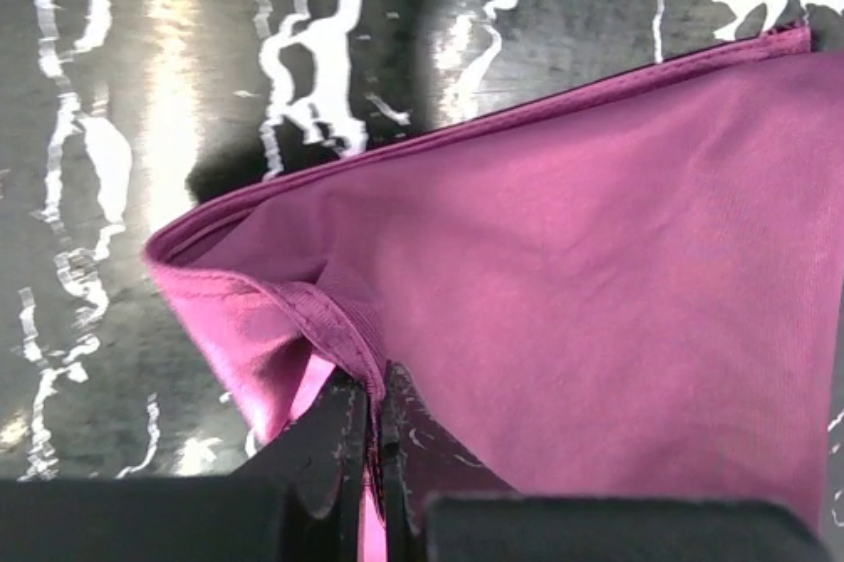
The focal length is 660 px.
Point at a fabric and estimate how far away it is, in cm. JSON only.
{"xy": [599, 267], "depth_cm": 18.9}
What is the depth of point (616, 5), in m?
0.149
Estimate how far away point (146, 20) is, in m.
0.147
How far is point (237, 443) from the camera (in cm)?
21.7
